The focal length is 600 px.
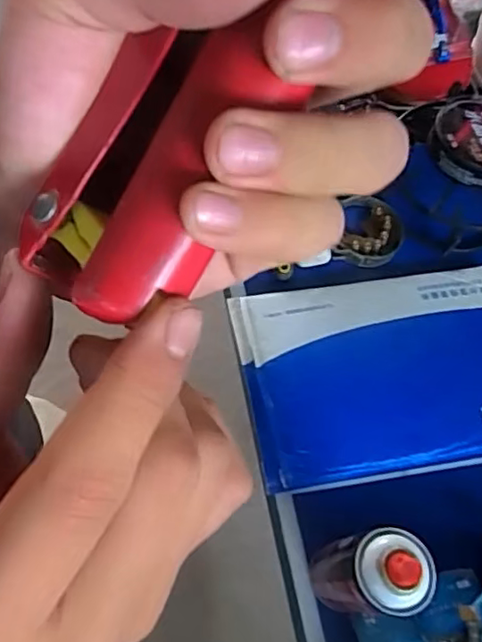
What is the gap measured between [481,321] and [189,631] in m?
0.958

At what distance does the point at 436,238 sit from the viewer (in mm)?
809

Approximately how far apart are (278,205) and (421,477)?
630mm

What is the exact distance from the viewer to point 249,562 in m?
1.325

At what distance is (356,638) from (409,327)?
0.338m

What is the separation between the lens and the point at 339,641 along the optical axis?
1.959ft

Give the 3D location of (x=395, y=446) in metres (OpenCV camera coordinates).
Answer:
(0.164, 0.134, 0.667)

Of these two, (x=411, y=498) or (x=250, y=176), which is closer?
(x=250, y=176)

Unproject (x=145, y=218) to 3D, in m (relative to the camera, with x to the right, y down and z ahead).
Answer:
(-0.020, -0.022, 0.126)

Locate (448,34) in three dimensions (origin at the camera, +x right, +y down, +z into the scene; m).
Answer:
(0.296, -0.414, 0.885)

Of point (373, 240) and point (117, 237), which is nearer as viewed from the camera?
point (117, 237)

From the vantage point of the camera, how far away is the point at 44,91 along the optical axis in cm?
13.4

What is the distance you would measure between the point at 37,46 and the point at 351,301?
2.100 ft

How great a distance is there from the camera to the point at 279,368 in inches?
27.53

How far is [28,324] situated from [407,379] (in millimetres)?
611

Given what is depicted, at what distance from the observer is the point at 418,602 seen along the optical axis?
48.5 cm

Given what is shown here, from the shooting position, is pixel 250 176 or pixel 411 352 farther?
pixel 411 352

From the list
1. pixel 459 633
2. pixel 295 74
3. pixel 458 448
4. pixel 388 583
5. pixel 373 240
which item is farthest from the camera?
pixel 373 240

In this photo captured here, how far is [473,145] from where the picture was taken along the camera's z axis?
0.730 m

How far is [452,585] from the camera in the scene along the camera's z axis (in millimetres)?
642

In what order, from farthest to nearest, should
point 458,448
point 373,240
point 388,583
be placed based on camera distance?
point 373,240
point 458,448
point 388,583

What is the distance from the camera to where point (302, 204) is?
4.87 inches

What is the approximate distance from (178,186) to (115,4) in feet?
0.134
